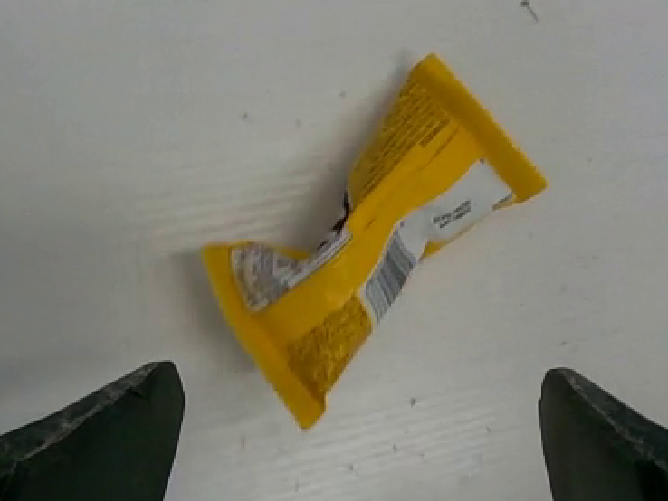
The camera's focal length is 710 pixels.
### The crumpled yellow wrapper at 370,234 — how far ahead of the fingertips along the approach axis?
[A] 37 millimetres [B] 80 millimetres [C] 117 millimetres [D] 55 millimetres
B

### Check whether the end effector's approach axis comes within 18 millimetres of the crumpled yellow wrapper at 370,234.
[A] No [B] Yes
A

